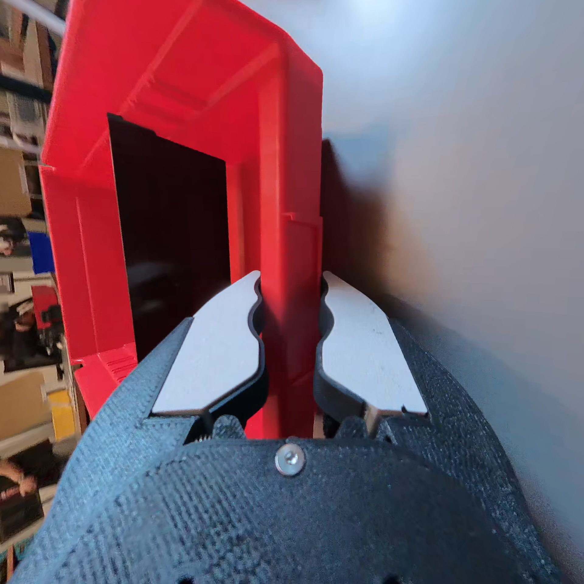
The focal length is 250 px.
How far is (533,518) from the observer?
0.316ft

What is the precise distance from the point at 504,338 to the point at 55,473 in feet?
12.39

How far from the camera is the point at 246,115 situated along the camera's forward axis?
0.12 meters

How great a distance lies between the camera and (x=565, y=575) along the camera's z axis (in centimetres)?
9.2

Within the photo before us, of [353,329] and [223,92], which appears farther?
[223,92]

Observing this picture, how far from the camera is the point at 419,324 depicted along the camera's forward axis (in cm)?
11.8

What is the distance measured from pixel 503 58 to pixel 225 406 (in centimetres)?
15.0

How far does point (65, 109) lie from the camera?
14.0 centimetres

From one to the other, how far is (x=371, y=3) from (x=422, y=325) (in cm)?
15.5

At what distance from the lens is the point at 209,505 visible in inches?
1.72

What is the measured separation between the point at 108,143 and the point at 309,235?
17.9 cm

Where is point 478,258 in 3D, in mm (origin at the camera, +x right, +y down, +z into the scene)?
(76, -13, 100)

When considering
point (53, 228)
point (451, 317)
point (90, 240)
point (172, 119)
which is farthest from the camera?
point (90, 240)

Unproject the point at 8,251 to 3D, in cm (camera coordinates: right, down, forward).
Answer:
(-220.4, -31.8, 190.4)

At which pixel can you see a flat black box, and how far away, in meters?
[170, 227], 0.161 meters

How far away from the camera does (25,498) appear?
2.11m

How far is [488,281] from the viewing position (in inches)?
3.87

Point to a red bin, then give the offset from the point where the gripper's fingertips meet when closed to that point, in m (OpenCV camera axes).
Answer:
(189, 79), offset (-0.043, -0.081, -0.040)

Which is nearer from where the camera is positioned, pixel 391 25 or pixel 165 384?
pixel 165 384
